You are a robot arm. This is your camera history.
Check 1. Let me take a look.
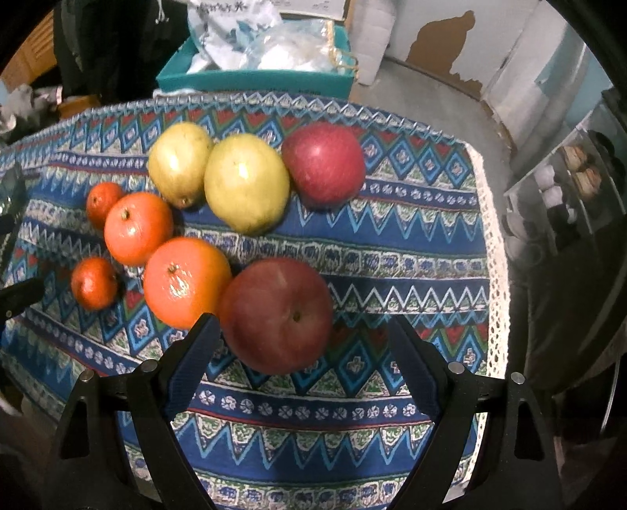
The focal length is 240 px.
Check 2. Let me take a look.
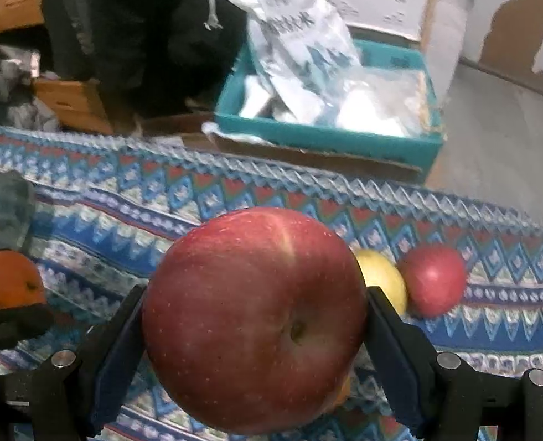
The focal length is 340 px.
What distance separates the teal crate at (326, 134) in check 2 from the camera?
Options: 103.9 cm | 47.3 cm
47.3 cm
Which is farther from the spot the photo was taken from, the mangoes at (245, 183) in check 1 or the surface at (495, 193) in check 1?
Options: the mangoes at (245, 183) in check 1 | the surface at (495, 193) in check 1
the surface at (495, 193) in check 1
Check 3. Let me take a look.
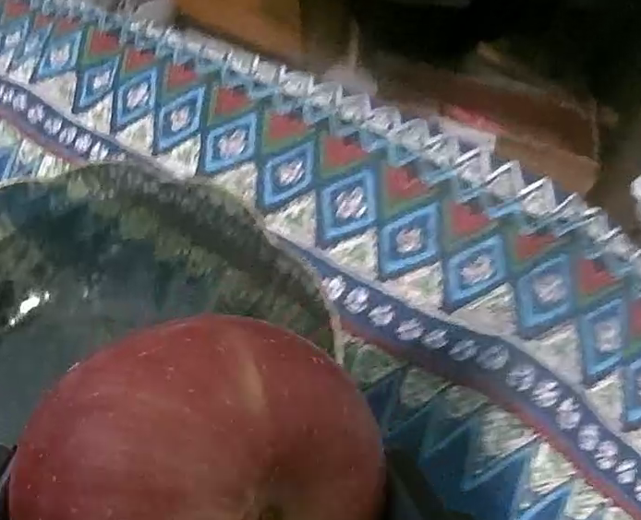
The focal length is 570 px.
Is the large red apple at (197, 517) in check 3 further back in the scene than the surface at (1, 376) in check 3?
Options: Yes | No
No
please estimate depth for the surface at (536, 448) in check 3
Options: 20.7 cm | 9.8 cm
20.7 cm
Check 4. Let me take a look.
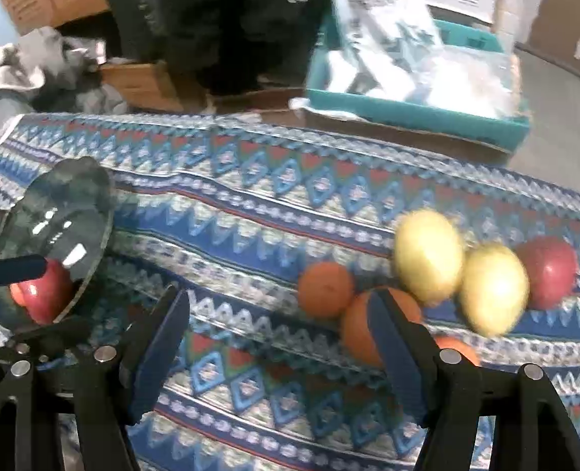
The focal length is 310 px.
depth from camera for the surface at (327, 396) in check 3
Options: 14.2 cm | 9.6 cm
9.6 cm
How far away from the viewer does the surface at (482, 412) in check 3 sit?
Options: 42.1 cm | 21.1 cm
21.1 cm
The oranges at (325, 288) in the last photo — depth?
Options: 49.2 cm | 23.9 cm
23.9 cm
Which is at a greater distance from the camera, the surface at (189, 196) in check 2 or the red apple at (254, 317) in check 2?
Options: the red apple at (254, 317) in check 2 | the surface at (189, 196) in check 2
the surface at (189, 196) in check 2
